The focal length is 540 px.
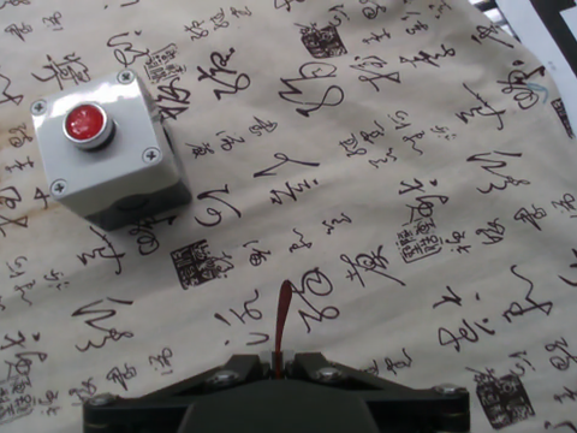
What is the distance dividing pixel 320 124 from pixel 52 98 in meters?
0.19

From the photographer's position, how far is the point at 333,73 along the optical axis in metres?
0.43

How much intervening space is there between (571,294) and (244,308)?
0.23 meters

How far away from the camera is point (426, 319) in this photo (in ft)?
1.25

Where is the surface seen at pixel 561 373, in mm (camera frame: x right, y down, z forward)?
(182, 104, 366)

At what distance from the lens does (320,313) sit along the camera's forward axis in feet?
1.26

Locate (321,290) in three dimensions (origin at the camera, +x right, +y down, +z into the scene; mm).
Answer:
(24, 53, 389)

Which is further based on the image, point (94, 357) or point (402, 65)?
point (402, 65)

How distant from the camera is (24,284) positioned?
0.40 meters

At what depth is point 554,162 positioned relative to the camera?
15.86 inches

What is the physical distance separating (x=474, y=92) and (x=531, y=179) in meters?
0.08

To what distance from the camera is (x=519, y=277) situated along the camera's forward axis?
385mm

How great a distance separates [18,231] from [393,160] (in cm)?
29.0

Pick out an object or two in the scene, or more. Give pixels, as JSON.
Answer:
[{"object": "slim reddish temple", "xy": [281, 325]}]

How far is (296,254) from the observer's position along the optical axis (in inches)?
15.64

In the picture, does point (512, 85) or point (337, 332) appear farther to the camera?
point (512, 85)

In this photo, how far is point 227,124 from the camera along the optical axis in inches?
16.86

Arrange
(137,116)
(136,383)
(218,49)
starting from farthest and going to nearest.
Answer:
(218,49)
(136,383)
(137,116)
